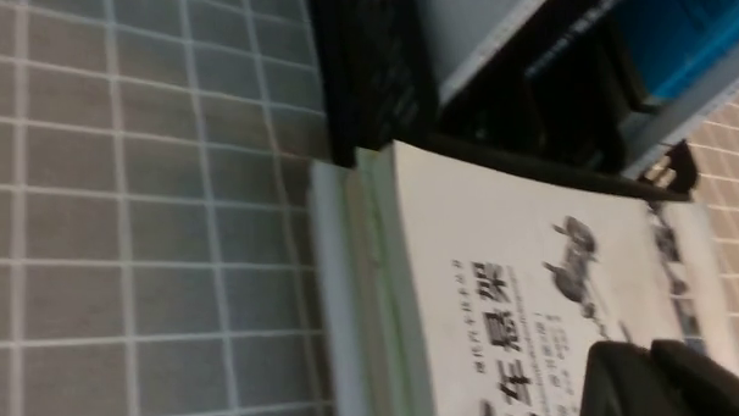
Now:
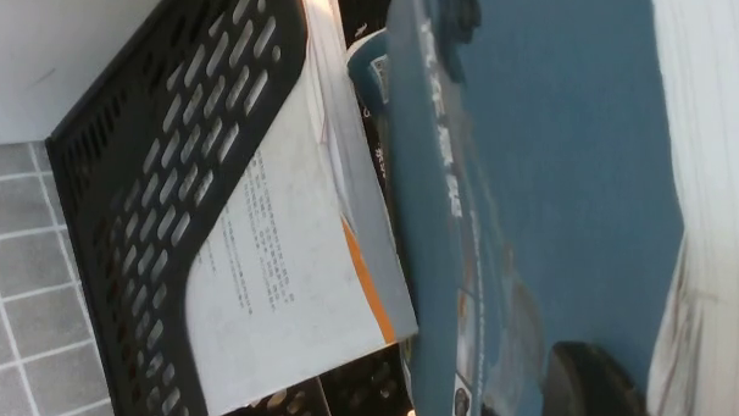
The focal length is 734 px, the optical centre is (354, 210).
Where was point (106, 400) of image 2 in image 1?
[321, 113]
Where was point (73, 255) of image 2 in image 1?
[309, 10]
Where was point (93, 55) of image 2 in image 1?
out of view
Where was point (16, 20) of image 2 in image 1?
out of view
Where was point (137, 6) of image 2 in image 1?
out of view
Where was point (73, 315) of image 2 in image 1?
[303, 47]
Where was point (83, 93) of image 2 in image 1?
out of view
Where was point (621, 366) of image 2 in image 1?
on the gripper
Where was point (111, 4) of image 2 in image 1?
out of view
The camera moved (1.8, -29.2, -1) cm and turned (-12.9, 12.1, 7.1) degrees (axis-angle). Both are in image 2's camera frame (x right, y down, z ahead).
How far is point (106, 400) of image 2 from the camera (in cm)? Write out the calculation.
In image 1: (321, 113)
Lens distortion: small
With the camera's turn undone = (321, 113) rotated by (12.9, -12.1, -7.1) degrees = (131, -55)
Parallax in y = -55 - 400 = -455 px
Pixels from centre = -55 - 210 = -265 px
Depth = (focal length × move down - pixels from centre × move ahead) / parallax = (734 × (-29.2) - (-265) × (-1)) / (-455) = (-21432.8 - 265) / (-455) = -21697.8 / (-455) = 47.7 cm
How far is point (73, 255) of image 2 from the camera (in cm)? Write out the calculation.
In image 1: (309, 10)
Lens distortion: small
With the camera's turn undone = (309, 10) rotated by (12.9, -12.1, -7.1) degrees = (97, -177)
Parallax in y = -177 - 255 = -432 px
Pixels from centre = -177 - 210 = -387 px
Depth = (focal length × move down - pixels from centre × move ahead) / parallax = (734 × (-29.2) - (-387) × (-1)) / (-432) = (-21432.8 - 387) / (-432) = -21819.8 / (-432) = 50.5 cm
